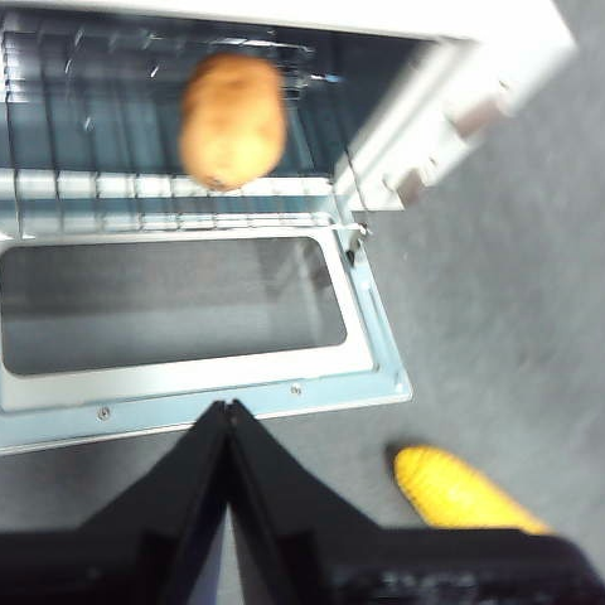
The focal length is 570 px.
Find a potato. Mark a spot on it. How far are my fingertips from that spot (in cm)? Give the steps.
Where the fingertips would meet: at (230, 440), depth ~ 12.3 cm
Potato: at (235, 117), depth ~ 31.9 cm
Forward = object depth - fingertip depth = 31.9 - 12.3 = 19.6 cm
Right of the fingertips ~ 0.4 cm
Down from the fingertips ~ -13.3 cm
Straight-line distance = sqrt(forward**2 + right**2 + down**2) = sqrt(19.6**2 + 0.4**2 + (-13.3)**2) = 23.7 cm
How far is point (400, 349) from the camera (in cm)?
45.8
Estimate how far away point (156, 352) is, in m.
0.402
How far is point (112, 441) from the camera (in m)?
0.370
